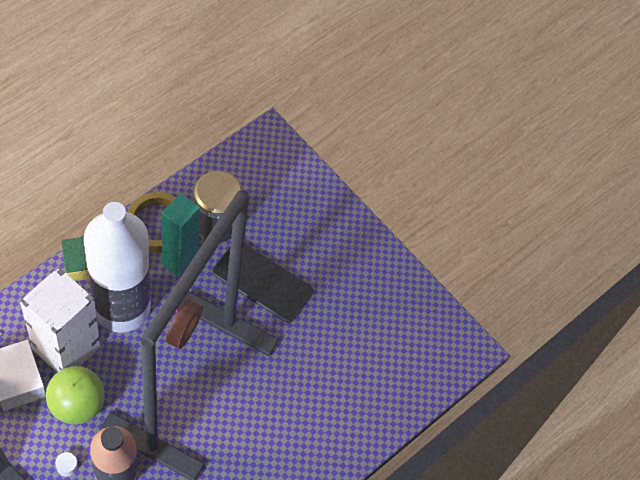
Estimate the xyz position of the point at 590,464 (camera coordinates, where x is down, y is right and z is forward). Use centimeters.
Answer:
(48.3, 58.2, 276.0)

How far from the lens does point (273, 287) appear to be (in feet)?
6.60

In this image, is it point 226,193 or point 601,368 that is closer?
point 226,193

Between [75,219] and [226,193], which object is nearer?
[226,193]

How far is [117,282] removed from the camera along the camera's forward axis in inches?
70.79

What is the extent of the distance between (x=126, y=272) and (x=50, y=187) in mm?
1210

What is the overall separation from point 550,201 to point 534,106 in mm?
266

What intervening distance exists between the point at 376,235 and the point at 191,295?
0.32 m

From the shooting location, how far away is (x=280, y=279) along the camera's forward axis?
6.623 feet

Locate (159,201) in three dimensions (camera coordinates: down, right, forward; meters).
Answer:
(-0.062, -0.257, 2.054)

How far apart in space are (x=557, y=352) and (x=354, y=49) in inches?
73.98

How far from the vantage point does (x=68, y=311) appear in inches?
69.65

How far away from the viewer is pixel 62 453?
184.5 centimetres

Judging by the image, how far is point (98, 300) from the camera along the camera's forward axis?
1.88 m

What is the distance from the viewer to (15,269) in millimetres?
2824

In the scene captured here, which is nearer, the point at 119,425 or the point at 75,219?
the point at 119,425

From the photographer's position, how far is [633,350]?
289.3 cm
